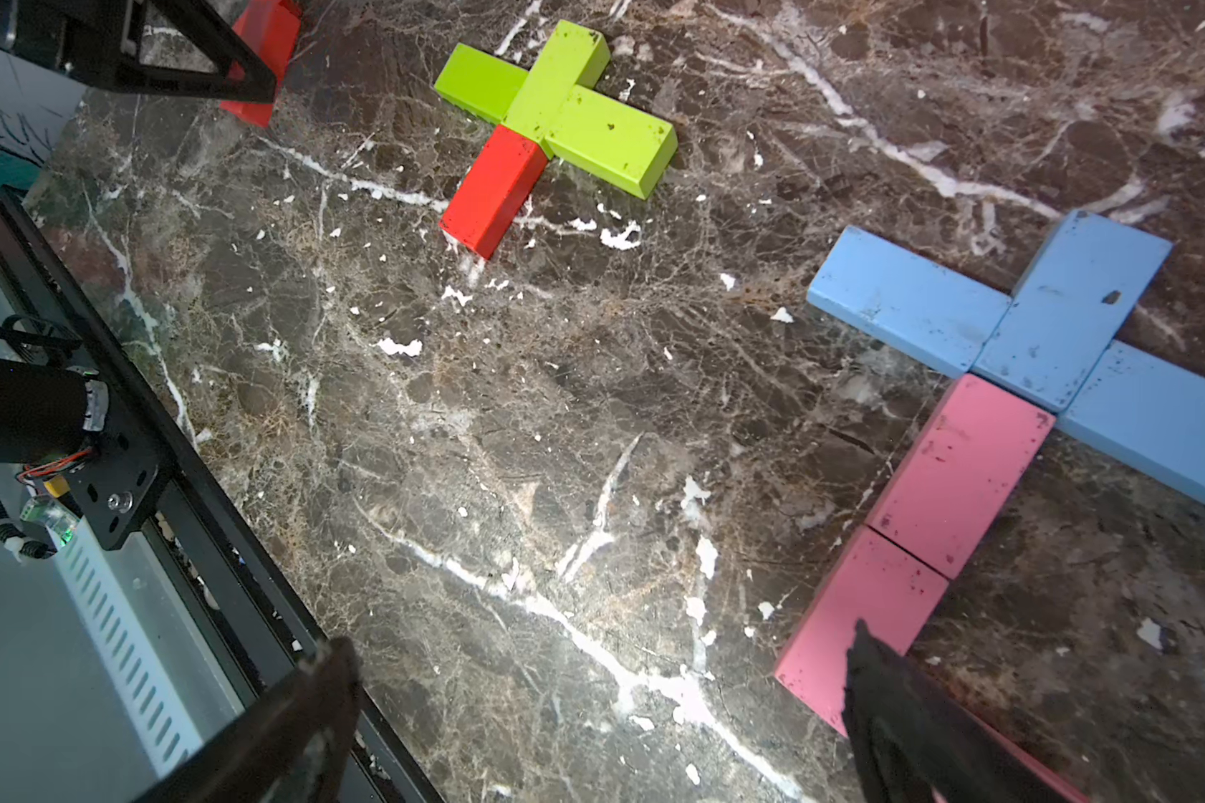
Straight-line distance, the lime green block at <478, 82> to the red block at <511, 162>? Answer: roughly 2.3 in
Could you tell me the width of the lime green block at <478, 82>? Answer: roughly 1.2 in
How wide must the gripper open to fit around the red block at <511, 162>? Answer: roughly 1.3 in
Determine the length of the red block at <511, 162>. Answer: roughly 2.4 in
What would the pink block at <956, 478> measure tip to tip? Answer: roughly 2.4 in
